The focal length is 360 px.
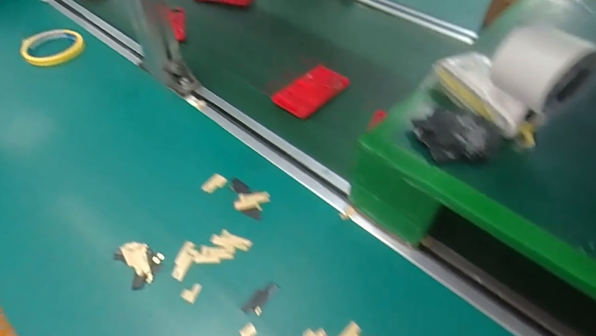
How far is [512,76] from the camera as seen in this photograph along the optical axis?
0.307 meters

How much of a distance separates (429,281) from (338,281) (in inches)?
3.77

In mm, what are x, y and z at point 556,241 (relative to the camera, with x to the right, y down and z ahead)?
(205, 58, 286)

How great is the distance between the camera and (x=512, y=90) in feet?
1.016

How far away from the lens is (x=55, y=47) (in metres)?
0.616

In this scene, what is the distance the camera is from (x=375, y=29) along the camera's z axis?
0.765m

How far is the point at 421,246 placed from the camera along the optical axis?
1.267 feet

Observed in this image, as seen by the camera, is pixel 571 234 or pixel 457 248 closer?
pixel 571 234

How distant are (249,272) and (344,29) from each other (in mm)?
613

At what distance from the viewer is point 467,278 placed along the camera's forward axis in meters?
0.371

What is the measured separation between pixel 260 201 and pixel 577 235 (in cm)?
29.7

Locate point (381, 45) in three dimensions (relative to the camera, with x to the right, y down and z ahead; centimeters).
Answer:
(17.8, -26.1, 77.2)

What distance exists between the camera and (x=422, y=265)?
38.2 cm

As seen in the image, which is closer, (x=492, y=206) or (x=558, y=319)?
(x=492, y=206)

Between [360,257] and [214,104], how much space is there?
0.303 m

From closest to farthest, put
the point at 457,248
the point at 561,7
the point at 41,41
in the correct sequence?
the point at 457,248
the point at 561,7
the point at 41,41

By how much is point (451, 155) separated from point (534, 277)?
0.171 m

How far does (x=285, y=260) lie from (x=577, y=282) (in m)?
0.252

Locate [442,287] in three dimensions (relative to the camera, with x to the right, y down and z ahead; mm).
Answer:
(149, 123, 374)

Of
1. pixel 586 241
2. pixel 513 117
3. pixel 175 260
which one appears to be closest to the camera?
pixel 586 241

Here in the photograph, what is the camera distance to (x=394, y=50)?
0.760m

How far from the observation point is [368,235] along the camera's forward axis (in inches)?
15.78

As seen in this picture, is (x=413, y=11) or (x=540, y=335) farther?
(x=413, y=11)
